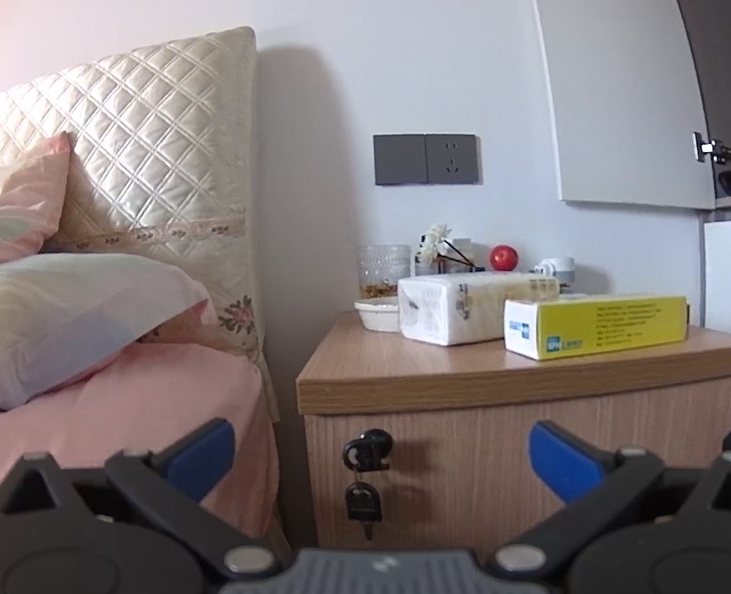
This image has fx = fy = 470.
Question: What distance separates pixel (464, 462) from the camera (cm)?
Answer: approx. 30.3 cm

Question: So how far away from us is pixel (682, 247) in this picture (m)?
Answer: approx. 0.722 m

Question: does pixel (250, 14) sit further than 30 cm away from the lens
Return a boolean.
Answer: true

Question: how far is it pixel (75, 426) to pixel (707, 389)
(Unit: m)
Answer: approx. 0.471 m

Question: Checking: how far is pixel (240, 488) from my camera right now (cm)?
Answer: approx. 38.1 cm

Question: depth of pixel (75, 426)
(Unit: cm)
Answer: approx. 25.1 cm

